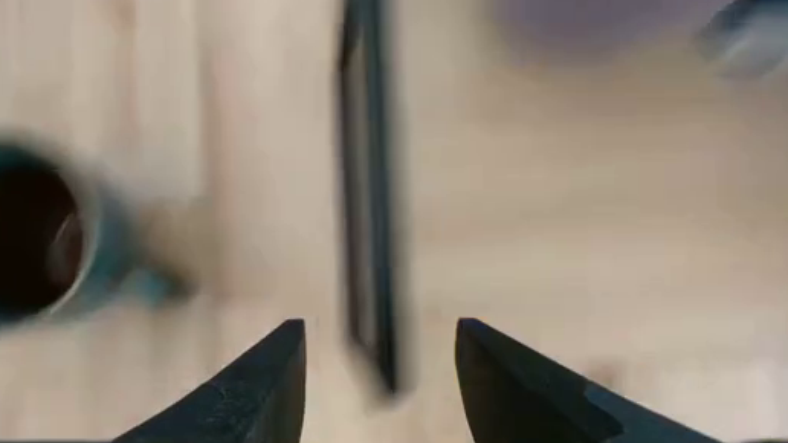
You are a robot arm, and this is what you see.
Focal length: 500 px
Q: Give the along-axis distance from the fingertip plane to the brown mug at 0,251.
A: 16.4 centimetres
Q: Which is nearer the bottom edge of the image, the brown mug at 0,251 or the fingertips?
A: the fingertips
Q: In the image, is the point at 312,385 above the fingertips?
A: no
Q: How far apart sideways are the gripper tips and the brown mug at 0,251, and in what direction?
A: 20.3 centimetres left
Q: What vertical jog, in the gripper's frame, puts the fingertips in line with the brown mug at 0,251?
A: 4.2 centimetres down
